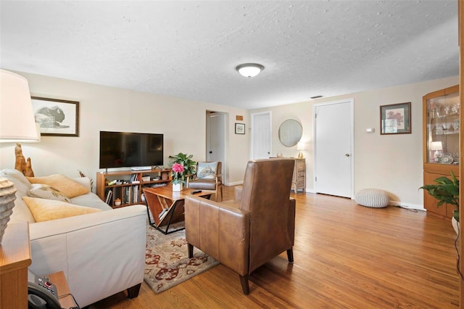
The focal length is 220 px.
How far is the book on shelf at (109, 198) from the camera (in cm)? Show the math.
Endpoints: (111, 190), (107, 204)
Real span ~ 26.0 cm
Apparent span = sqrt((111 - 107)**2 + (204 - 190)**2) = 15 px
Distance = focal length * real span / apparent span = 220 * 26.0 / 15 = 381.3 cm
